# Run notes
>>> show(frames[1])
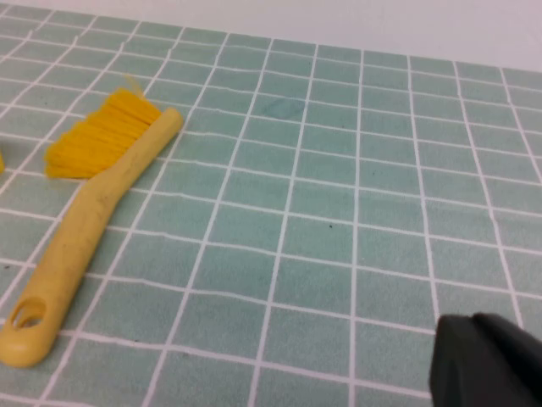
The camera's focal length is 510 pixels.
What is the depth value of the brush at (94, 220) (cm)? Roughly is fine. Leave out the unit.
31
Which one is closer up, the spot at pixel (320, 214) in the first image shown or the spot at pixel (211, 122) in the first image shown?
spot at pixel (320, 214) in the first image shown
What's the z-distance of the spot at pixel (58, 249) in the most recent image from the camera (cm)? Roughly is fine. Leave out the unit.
29
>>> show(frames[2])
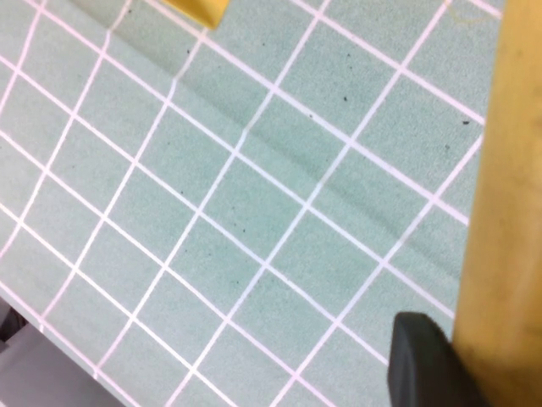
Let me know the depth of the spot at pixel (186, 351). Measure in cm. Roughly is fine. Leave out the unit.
30
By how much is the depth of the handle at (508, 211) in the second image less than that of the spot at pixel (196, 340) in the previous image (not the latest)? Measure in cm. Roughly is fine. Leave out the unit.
18
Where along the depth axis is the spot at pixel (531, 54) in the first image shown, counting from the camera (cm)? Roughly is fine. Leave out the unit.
53
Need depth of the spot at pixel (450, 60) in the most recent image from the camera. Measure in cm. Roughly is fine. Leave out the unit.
23
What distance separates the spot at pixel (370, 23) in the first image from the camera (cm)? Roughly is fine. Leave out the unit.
54
